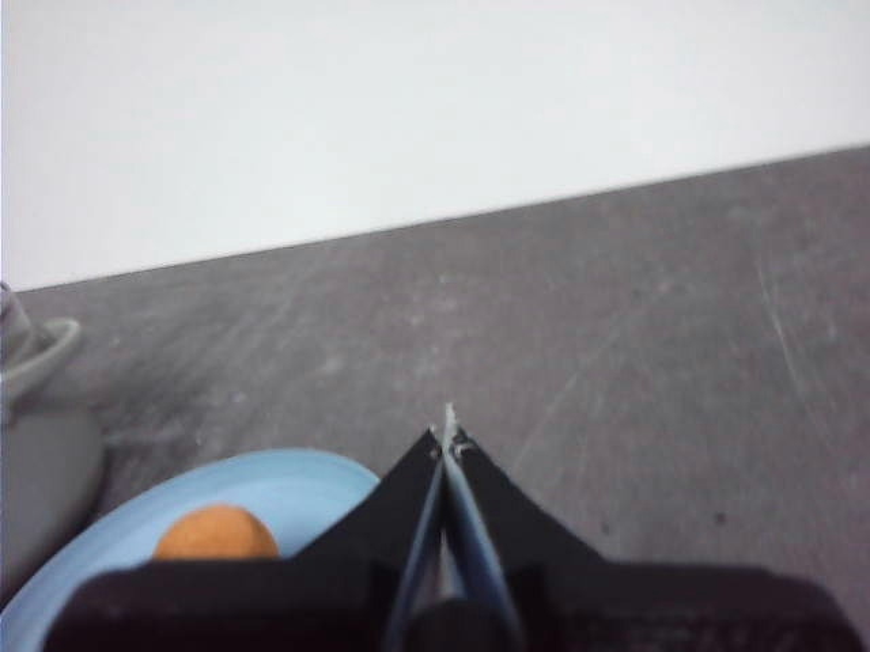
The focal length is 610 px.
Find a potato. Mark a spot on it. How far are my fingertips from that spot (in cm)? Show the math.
Where the fingertips would meet: at (445, 442), depth ≈ 13.4 cm
Potato: at (216, 535), depth ≈ 26.5 cm
Ahead = object depth - fingertip depth = 26.5 - 13.4 = 13.1 cm
Right of the fingertips ≈ -9.8 cm
Down from the fingertips ≈ 6.6 cm
Distance = sqrt(ahead^2 + right^2 + down^2) = sqrt(13.1^2 + (-9.8)^2 + 6.6^2) = 17.6 cm
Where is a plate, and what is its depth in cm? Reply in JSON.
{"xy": [271, 495], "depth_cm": 35.7}
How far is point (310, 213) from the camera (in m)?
0.803
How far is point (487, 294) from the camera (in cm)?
55.5
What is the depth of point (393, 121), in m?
0.735
